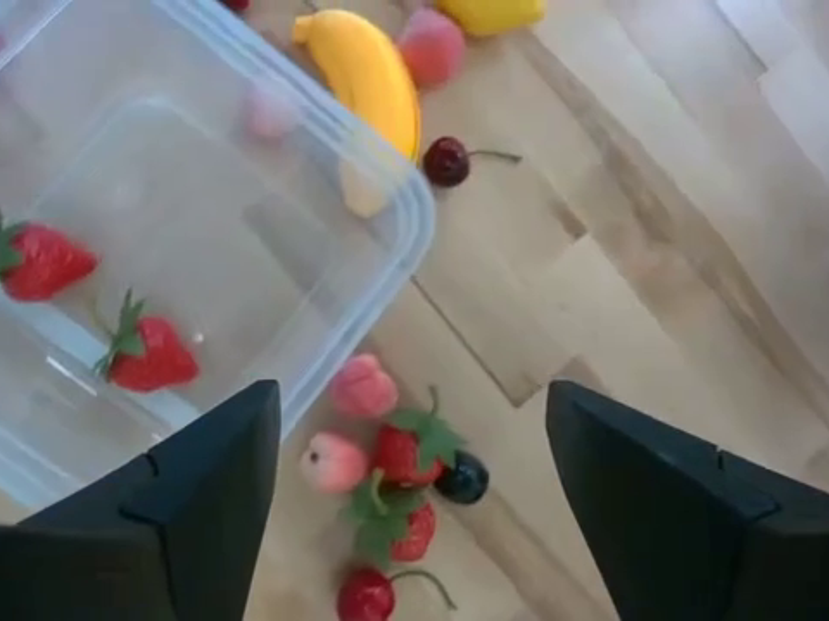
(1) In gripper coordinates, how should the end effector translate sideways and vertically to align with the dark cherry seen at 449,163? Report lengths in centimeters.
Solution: 2.3 cm to the right / 2.8 cm up.
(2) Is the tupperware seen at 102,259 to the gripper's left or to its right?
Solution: Left.
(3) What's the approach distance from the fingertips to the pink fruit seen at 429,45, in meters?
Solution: 0.186 m.
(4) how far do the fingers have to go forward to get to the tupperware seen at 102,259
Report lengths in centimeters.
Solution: 14.6 cm.
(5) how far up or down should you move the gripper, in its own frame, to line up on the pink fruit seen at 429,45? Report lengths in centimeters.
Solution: 7.8 cm up.
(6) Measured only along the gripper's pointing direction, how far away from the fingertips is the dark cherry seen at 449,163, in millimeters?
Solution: 171 mm.
